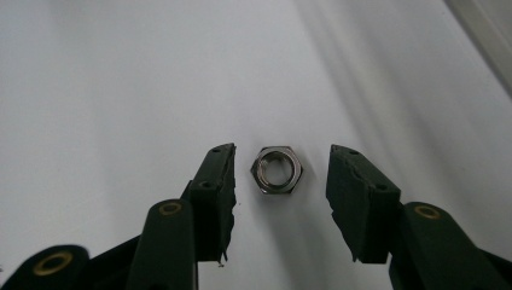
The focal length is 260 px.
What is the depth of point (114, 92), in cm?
14.8
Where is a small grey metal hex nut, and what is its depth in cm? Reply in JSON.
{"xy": [278, 152], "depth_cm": 11.8}
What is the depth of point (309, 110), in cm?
12.6
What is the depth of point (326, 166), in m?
0.12
